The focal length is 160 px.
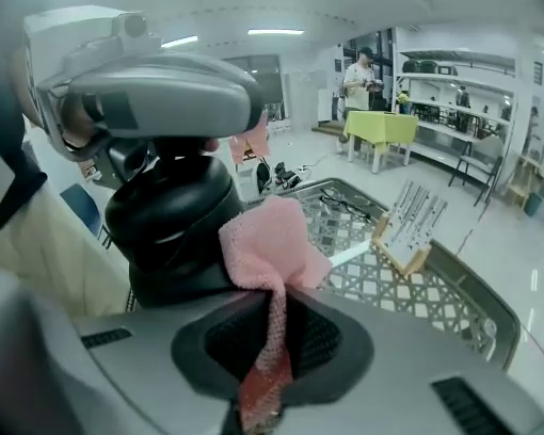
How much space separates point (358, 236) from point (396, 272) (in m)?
0.107

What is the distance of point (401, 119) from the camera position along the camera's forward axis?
56.42 inches

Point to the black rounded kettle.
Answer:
(161,226)

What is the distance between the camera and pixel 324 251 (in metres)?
0.307

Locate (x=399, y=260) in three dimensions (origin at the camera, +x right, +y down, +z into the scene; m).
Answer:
(0.219, 0.078, 0.231)

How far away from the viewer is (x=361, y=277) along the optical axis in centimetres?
24.9

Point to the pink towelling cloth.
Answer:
(268, 237)

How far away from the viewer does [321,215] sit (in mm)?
388

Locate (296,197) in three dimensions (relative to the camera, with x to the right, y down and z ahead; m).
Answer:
(0.070, -0.057, 0.462)

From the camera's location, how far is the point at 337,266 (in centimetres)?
27.7

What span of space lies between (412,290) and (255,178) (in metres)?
1.370

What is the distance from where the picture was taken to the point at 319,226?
0.361 m

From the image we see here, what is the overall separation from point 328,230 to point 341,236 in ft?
0.108

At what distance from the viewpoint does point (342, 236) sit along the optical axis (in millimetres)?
328

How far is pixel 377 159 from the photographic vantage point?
1.704 m
